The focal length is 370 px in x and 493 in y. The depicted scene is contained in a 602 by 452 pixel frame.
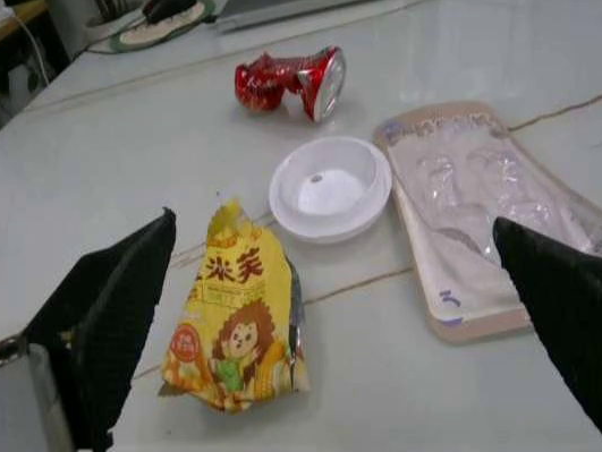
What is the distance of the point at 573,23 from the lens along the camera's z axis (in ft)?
1.32

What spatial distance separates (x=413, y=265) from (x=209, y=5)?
66.8 centimetres

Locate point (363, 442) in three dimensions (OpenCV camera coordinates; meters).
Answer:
(0.030, 0.079, 0.180)

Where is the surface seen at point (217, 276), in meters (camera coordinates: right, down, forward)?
(-0.051, 0.023, 0.223)

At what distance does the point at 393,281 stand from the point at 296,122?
0.19m

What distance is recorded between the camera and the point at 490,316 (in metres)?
0.21

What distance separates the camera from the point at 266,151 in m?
0.36

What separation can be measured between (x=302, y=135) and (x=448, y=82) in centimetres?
15.7

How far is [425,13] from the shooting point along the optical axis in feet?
1.63

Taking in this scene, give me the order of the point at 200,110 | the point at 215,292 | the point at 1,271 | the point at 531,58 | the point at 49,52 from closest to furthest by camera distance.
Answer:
the point at 215,292, the point at 1,271, the point at 531,58, the point at 200,110, the point at 49,52

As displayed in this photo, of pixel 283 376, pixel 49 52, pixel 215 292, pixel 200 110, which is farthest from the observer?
pixel 49 52

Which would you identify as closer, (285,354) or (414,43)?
(285,354)

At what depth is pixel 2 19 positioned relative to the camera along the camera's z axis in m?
1.28

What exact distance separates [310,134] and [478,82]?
6.81 inches

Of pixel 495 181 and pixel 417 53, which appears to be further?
pixel 417 53

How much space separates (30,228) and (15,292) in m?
0.07

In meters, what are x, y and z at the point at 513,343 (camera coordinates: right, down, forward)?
(0.112, 0.047, 0.196)

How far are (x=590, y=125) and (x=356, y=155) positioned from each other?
18.7 centimetres

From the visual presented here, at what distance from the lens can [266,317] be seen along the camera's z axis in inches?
8.24

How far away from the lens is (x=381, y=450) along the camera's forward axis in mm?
176

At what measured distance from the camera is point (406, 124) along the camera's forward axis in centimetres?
34.2

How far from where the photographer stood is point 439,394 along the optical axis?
0.19 m

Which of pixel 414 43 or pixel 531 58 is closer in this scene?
pixel 531 58
